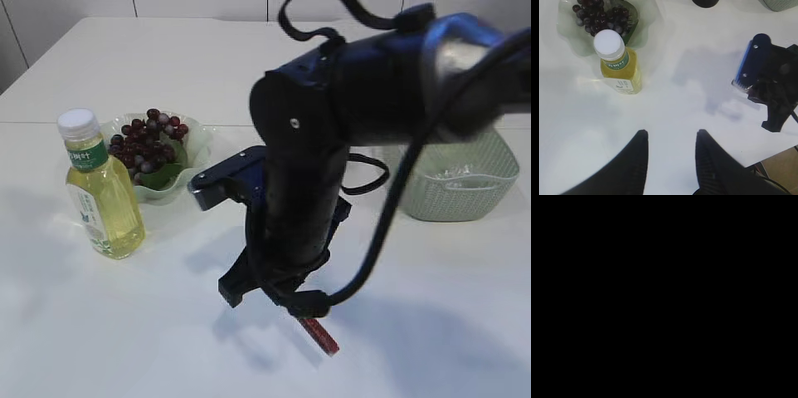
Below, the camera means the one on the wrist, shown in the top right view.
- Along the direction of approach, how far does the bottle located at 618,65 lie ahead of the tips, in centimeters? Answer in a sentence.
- The forward distance from the fingertips along the gripper's axis to the bottle located at 618,65 is 20.3 centimeters.
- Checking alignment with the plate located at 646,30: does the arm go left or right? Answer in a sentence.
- To reach the plate located at 646,30, the hand has to go left.
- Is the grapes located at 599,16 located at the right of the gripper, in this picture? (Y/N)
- N.
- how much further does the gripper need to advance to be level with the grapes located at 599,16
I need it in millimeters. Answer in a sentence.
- Along the gripper's pointing direction, the grapes located at 599,16 lies ahead of the fingertips by 377 millimeters.
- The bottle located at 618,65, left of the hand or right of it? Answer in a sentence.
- To center on the bottle located at 618,65, the arm must translate left.
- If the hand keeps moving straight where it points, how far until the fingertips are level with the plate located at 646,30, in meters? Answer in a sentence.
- In the gripper's forward direction, the gap from the tips to the plate located at 646,30 measures 0.375 meters.
